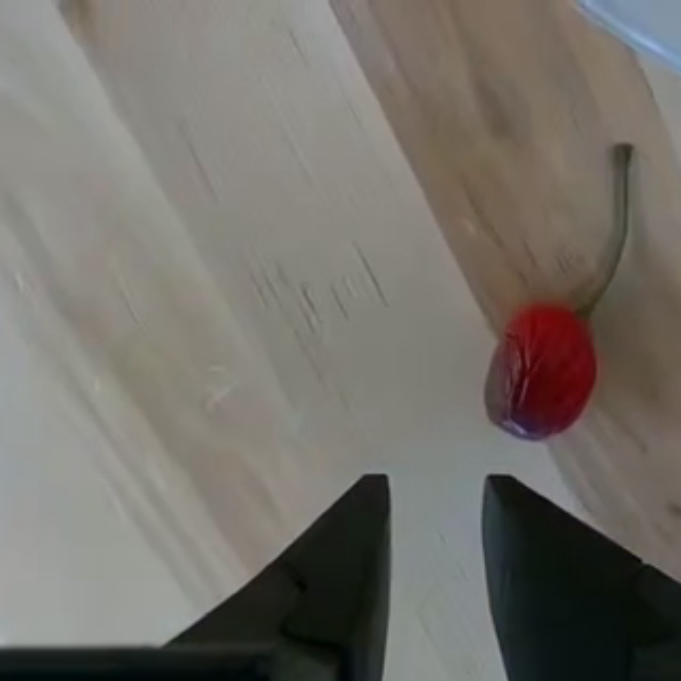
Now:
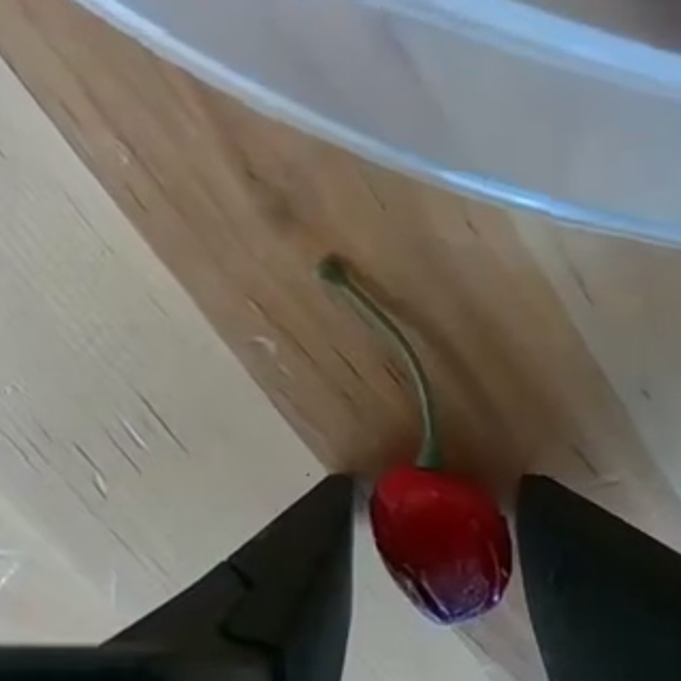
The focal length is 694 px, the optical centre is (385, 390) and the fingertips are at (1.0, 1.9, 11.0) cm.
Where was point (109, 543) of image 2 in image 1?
[308, 373]
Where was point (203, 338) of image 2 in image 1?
[421, 214]
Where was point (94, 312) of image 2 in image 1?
[341, 180]
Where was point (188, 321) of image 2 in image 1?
[412, 198]
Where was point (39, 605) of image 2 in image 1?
[243, 421]
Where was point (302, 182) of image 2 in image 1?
[521, 103]
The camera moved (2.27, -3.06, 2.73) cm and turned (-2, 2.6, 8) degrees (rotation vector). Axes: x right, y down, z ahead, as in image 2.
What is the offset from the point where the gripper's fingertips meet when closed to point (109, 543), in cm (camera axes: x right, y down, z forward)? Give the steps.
In image 1: (308, 373)
Lens distortion: small
Corrected for the turn = (308, 373) rotated by (2, -2.6, -8) degrees = (273, 362)
Parallax in y = 362 - 543 = -181 px
Pixels from centre = 362 - 390 = -28 px
Depth = (focal length * move down - pixels from centre * move ahead) / parallax = (694 * (-3.06) - (-28) * 2.73) / (-181) = (-2123.64 - (-76.44)) / (-181) = -2047.2 / (-181) = 11.3 cm
Right of the camera = (x - centre x) * depth / focal length = (109 - 385) * 11.3 / 694 = -4.5 cm
Down from the camera = (y - centre y) * depth / focal length = (543 - 390) * 11.3 / 694 = 2.5 cm
Offset = (right, down, depth) - fingertips = (-4.5, 2.5, 11.3) - (1.0, 1.9, 11.0) = (-5.5, 0.6, 0.3) cm
If I closed now, would that point be between the fingertips? no
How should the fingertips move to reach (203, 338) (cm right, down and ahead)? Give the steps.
In image 1: (421, 214)
Lens distortion: small
Corrected for the turn = (421, 214) rotated by (2, -2.6, -8) degrees = (363, 187)
Parallax in x = 363 - 203 = 160 px
Pixels from centre = 363 - 385 = -22 px
Depth = (focal length * move right - pixels from centre * move ahead) / parallax = (694 * 2.27 - (-22) * 2.73) / 160 = (1575.38 - (-60.06)) / 160 = 1635.44 / 160 = 10.2 cm
Right of the camera = (x - centre x) * depth / focal length = (203 - 385) * 10.2 / 694 = -2.7 cm
Down from the camera = (y - centre y) * depth / focal length = (338 - 390) * 10.2 / 694 = -0.8 cm
Offset = (right, down, depth) - fingertips = (-2.7, -0.8, 10.2) - (1.0, 1.9, 11.0) = (-3.7, -2.7, -0.8) cm
If I closed now, would that point be between the fingertips? no
